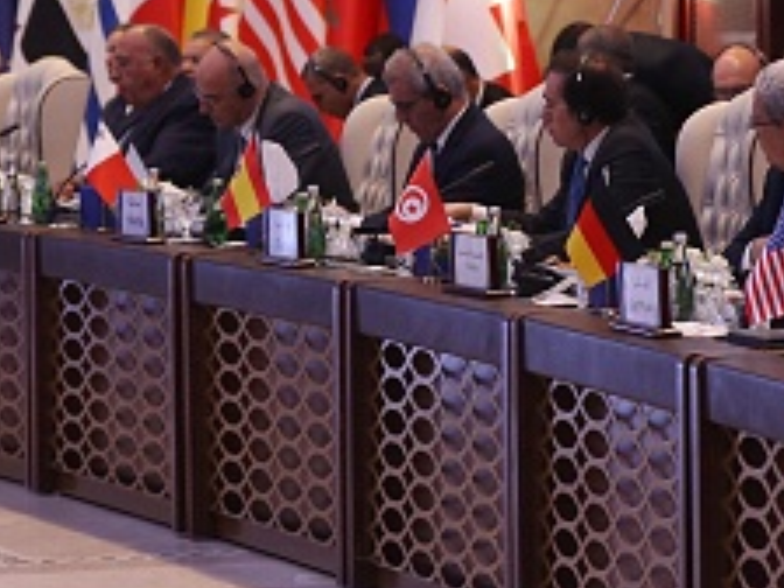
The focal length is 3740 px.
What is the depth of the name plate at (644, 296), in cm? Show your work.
Opposite edges: (644, 257), (644, 334)
Actual size: about 14.4 cm
Size in the image = 334 - 257 = 77 px
Depth = focal length * actual size / size in the image = 3740 * 14.4 / 77 = 699.4 cm
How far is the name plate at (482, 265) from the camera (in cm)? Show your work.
Opposite edges: (475, 227), (475, 294)
Actual size: about 13.8 cm
Size in the image = 294 - 227 = 67 px
Depth = focal length * actual size / size in the image = 3740 * 13.8 / 67 = 770.3 cm
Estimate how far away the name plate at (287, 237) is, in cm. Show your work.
Opposite edges: (284, 204), (284, 263)
Actual size: about 13.4 cm
Size in the image = 263 - 204 = 59 px
Depth = focal length * actual size / size in the image = 3740 * 13.4 / 59 = 849.4 cm
